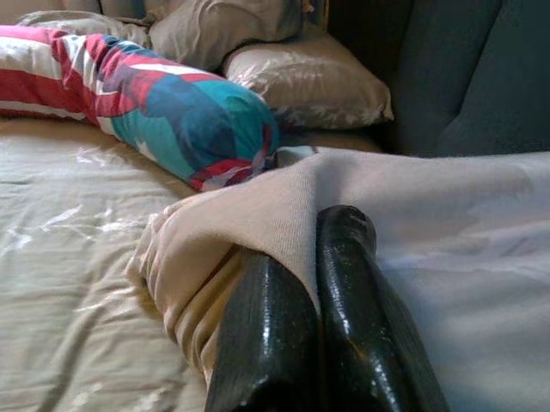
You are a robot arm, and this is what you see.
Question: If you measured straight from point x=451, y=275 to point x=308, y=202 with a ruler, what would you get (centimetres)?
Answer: 5.2

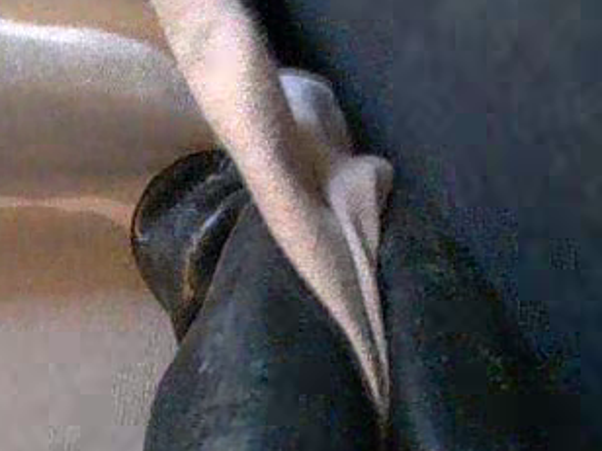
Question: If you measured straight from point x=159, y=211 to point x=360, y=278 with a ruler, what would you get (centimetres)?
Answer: 3.0

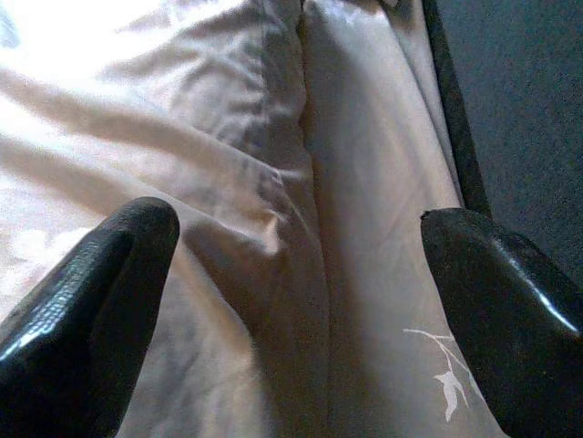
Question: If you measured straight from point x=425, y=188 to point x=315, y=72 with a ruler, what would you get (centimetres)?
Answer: 17.1

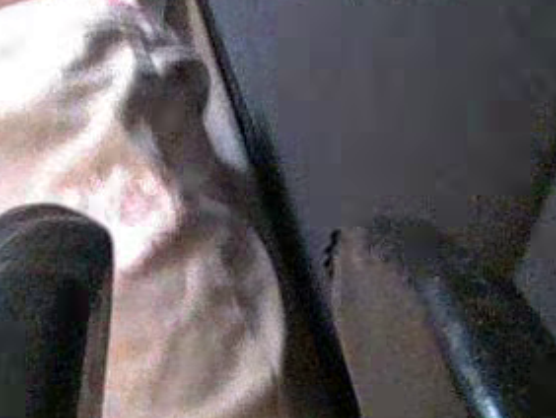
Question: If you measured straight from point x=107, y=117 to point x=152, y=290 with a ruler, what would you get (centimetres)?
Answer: 10.7

